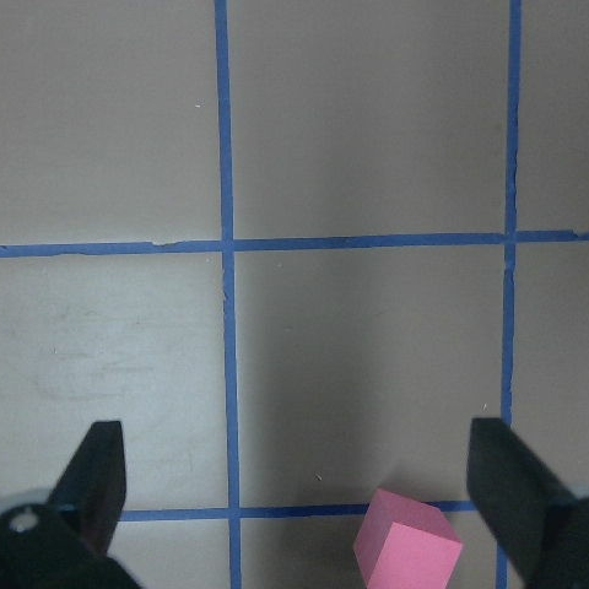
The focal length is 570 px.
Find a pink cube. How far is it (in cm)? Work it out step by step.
Location: (406, 546)
Edge pixels: (359, 533), (454, 565)
Apparent size = sqrt((454 - 359)**2 + (565 - 533)**2) = 100 px
Physical size ~ 7.9 cm
Distance = focal length * physical size / apparent size = 570 * 7.9 / 100 = 45.0 cm
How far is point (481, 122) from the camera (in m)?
0.473
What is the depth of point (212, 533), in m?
0.506
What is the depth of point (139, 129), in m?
0.470
